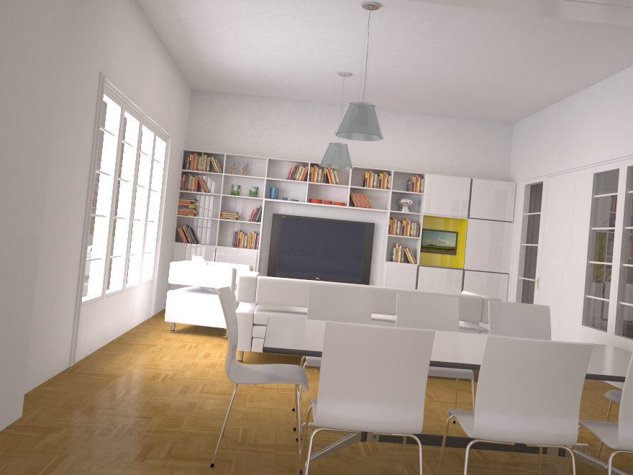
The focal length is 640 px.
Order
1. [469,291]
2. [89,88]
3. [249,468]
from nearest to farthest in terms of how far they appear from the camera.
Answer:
[249,468], [89,88], [469,291]

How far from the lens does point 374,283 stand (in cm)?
1043

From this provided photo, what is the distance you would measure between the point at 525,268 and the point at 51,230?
7.49 m

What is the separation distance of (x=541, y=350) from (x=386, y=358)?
2.18ft

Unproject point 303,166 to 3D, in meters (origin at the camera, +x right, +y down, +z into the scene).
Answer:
(-0.20, -1.16, 10.36)

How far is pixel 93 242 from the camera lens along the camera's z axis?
5.92 metres

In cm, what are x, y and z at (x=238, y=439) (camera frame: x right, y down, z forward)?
(-48, 124, 396)

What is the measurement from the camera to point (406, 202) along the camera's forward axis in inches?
401

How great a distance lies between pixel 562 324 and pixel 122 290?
5.44 m

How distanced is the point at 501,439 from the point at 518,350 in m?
0.41

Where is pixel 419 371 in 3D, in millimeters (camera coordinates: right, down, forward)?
(448, 585, 2800)

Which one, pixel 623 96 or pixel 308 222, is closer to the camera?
pixel 623 96

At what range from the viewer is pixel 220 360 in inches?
248

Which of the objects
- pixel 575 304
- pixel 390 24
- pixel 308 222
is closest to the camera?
pixel 390 24

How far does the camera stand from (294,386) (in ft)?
18.0

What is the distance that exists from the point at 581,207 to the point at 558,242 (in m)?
0.73

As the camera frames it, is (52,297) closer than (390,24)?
Yes

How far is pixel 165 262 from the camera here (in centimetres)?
950

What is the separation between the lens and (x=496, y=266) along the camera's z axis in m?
10.2

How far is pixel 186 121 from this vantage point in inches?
397

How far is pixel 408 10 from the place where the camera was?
596 centimetres

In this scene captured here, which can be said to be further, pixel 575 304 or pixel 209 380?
pixel 575 304

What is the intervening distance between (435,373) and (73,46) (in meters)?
3.54
